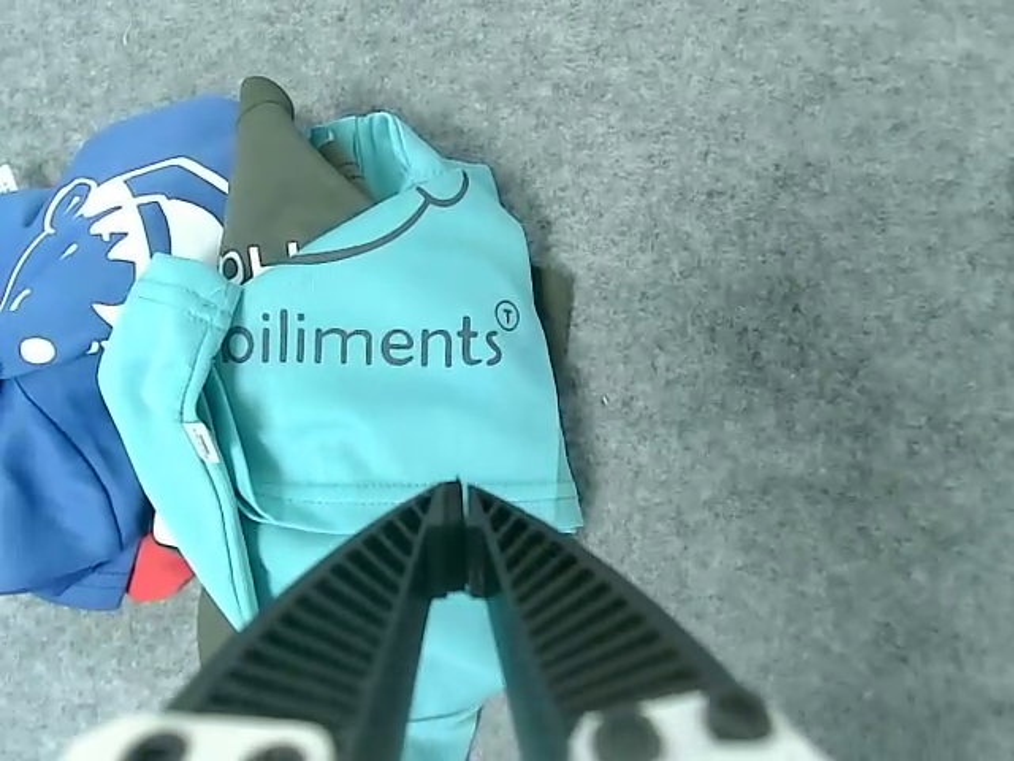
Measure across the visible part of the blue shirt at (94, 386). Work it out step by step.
True size ≈ 20.3 cm
Endpoints: (72, 605), (122, 121)
Apparent size = √((122 − 72)² + (605 − 121)²) = 487 px
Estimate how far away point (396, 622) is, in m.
0.096
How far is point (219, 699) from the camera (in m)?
0.080
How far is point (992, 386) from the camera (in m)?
0.282
